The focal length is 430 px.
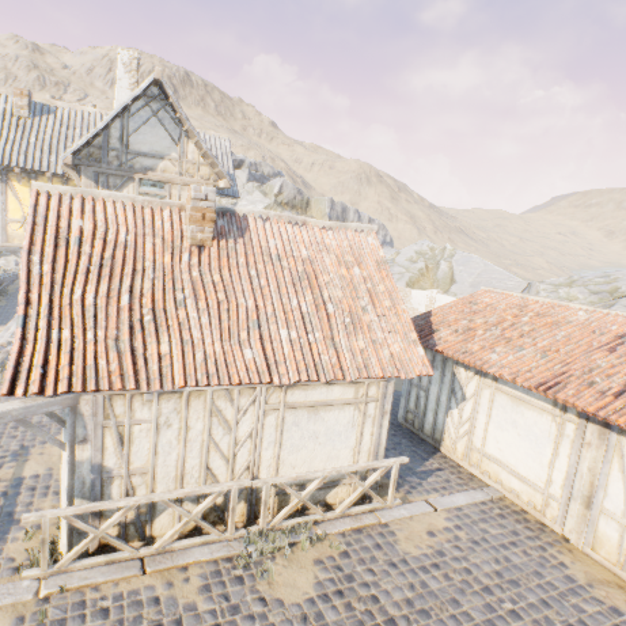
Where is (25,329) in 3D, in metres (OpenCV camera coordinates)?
(-4.44, 0.25, 6.62)

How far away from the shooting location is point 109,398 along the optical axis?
674 cm

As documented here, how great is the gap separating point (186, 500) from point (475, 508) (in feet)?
21.0

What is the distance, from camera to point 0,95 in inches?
665

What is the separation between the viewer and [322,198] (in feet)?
181

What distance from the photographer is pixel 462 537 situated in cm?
886

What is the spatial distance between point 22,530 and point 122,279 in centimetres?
474

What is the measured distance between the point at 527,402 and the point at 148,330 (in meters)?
8.35

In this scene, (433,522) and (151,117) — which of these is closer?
(433,522)

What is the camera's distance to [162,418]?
7.20 metres

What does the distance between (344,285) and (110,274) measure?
191 inches

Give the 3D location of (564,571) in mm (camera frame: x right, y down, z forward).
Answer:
(4669, 4794, 8241)

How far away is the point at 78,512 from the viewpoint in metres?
6.57

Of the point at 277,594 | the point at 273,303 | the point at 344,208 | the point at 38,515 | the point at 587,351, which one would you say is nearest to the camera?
the point at 38,515

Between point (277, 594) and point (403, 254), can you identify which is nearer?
point (277, 594)

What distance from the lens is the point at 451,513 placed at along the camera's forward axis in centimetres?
959

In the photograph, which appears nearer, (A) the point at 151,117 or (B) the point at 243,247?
(B) the point at 243,247

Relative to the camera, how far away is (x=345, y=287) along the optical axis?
9871mm

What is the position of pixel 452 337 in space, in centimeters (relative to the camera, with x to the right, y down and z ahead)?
(382, 66, 1197)

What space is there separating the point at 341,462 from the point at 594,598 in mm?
4838

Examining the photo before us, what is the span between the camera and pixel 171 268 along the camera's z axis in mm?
8295

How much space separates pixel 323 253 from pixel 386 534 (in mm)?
6130

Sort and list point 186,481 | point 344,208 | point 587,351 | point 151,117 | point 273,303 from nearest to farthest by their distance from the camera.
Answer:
point 186,481
point 273,303
point 587,351
point 151,117
point 344,208
